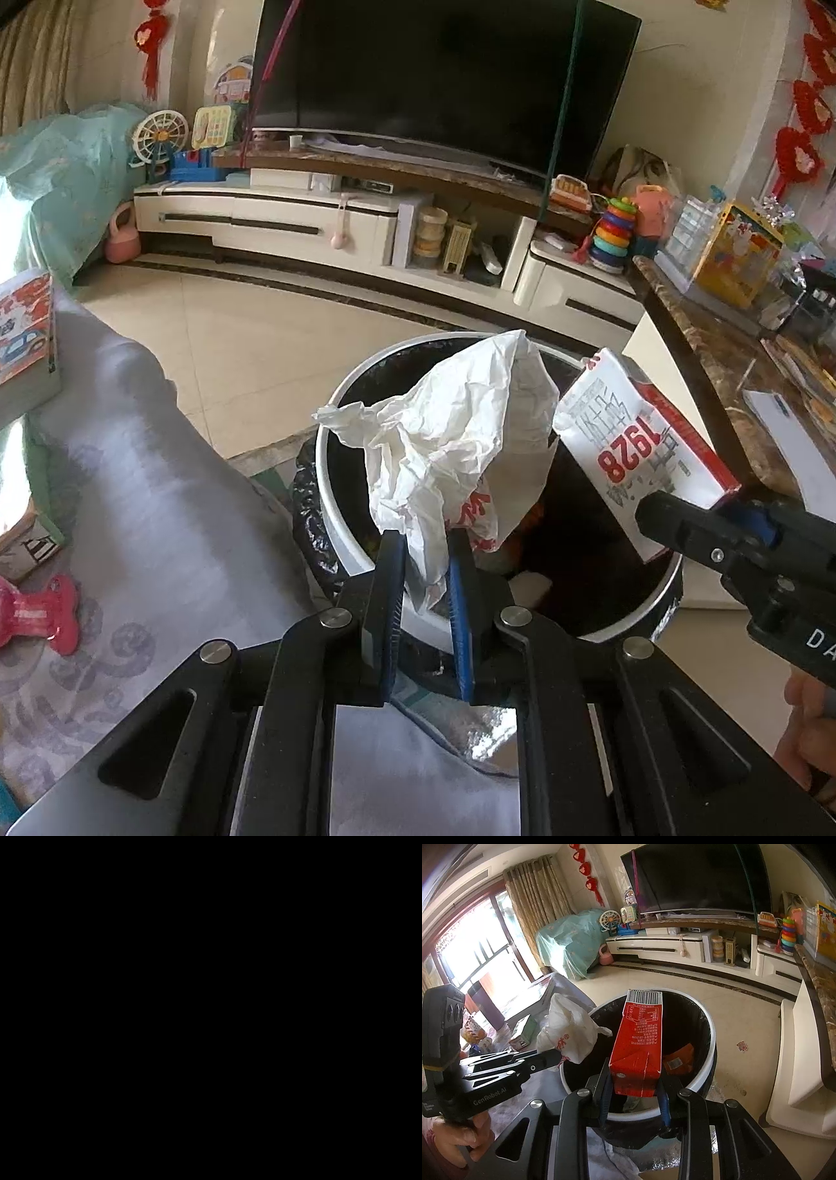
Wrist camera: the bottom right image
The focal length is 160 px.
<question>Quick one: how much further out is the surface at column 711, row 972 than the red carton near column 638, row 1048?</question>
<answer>That's about 37.4 inches.</answer>
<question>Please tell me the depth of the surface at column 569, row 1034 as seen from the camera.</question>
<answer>The surface at column 569, row 1034 sits about 6.7 inches away.</answer>
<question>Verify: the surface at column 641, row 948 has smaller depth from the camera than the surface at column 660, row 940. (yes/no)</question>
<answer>No</answer>
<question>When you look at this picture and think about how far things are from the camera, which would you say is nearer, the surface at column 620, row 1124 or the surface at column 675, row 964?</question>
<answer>That's the surface at column 620, row 1124.</answer>
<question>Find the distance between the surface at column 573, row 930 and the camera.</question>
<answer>Looks like 60.7 inches.</answer>
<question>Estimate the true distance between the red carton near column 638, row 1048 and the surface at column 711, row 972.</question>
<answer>~46.5 inches</answer>
